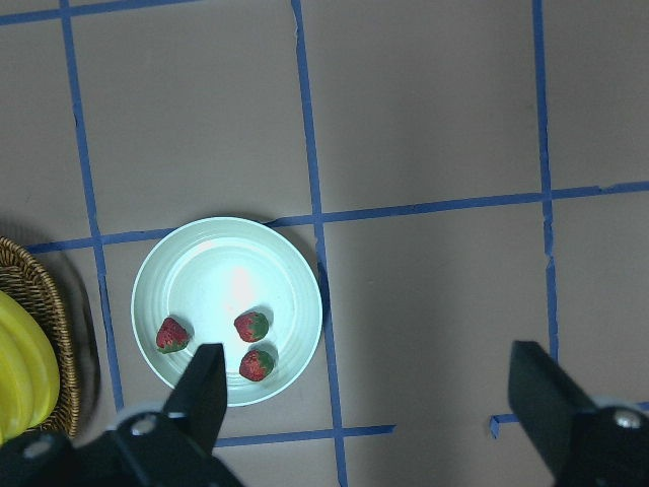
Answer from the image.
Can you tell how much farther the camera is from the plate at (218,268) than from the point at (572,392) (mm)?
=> 386mm
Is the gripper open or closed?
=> open
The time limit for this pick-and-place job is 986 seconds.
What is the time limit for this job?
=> 986 seconds
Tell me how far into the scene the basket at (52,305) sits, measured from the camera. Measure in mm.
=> 487mm
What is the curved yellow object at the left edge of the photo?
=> a banana
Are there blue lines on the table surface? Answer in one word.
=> Yes
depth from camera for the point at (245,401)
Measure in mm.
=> 500mm
